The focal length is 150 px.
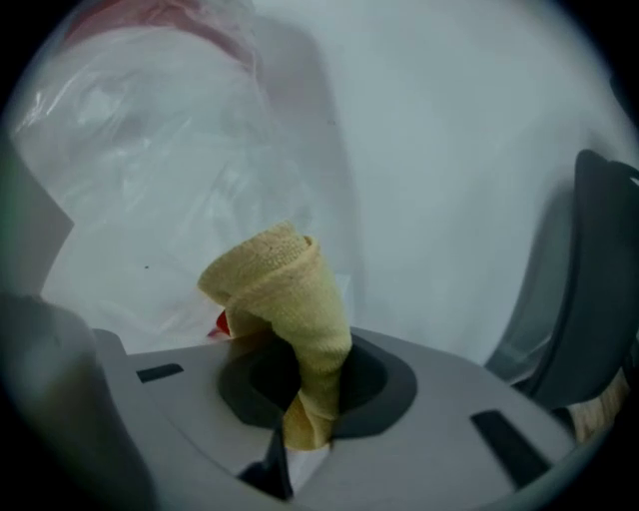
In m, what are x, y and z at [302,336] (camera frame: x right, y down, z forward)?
(-0.010, 0.042, 0.070)

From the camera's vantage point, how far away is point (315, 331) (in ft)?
0.230

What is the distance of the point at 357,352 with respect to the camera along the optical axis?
7.3 cm

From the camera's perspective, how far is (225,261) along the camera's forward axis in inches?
2.56

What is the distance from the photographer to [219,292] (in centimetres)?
7.2

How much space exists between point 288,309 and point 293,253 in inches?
1.05

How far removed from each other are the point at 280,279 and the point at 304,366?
5.7cm

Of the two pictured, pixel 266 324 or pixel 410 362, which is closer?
pixel 410 362

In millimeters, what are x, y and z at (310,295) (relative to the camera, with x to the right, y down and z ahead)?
(-5, 20, 69)

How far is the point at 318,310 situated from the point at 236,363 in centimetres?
4.6

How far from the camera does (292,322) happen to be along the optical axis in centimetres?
6.8

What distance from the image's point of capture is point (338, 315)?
3.07 inches

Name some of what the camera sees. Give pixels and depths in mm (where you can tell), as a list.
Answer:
- folded yellow cloth (285,290): 66 mm
- bag (151,171)

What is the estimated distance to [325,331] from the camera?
72mm

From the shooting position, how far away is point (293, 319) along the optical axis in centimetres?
6.8

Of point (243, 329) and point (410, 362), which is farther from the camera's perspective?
point (243, 329)
